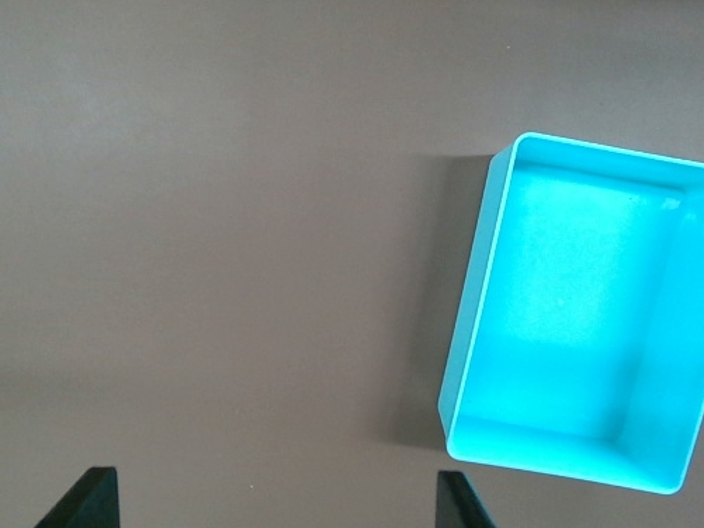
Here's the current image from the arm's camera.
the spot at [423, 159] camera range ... 0.61 meters.
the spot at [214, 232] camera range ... 0.60 meters.
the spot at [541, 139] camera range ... 0.50 meters.
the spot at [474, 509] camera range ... 0.12 meters.
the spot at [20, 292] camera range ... 0.60 meters.
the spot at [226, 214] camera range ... 0.60 meters.
